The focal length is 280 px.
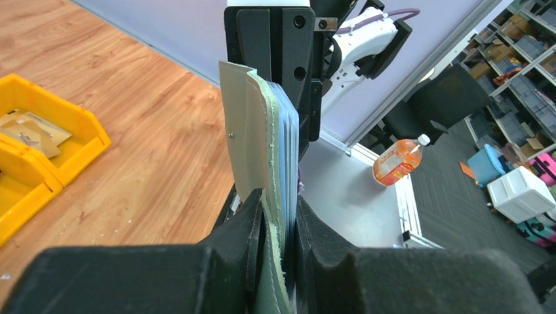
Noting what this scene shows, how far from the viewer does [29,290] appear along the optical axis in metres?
0.031

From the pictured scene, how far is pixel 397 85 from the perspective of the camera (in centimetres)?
81.6

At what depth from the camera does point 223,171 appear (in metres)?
0.665

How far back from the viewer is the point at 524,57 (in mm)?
4541

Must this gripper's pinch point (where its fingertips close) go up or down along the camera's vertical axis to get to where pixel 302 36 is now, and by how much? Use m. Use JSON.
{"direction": "up", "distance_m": 0.098}

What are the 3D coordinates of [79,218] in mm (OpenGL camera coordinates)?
(-334, -97, -459)

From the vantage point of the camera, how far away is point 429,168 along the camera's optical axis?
3183 millimetres

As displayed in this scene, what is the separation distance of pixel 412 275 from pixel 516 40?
665.2 cm

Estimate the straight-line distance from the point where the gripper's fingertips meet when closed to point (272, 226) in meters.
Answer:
0.045

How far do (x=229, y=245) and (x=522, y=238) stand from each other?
4312 millimetres

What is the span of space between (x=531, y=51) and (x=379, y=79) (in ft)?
17.614

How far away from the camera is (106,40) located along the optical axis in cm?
73.7

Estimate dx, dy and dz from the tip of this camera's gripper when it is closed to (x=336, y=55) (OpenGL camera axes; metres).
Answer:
(0.067, 0.148, -0.201)

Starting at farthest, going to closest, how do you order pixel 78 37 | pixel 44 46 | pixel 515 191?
pixel 515 191
pixel 78 37
pixel 44 46

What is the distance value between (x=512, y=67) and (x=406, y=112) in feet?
12.100

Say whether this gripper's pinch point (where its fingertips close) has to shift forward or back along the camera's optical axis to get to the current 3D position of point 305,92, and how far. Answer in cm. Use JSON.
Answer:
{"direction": "forward", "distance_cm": 5.7}

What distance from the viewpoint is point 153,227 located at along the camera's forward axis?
508mm

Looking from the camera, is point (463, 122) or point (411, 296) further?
point (463, 122)

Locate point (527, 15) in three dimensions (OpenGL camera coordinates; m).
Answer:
(4.081, 2.418, -4.680)

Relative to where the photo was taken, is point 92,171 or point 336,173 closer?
point 92,171

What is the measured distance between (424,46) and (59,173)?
840 millimetres

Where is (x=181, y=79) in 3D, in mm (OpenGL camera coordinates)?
(-282, 225, -787)

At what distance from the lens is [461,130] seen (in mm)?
4616

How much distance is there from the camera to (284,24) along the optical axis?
0.178 metres

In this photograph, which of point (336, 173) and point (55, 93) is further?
point (336, 173)

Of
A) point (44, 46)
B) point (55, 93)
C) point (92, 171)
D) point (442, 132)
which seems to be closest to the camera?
point (92, 171)

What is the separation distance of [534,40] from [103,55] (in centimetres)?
609.3
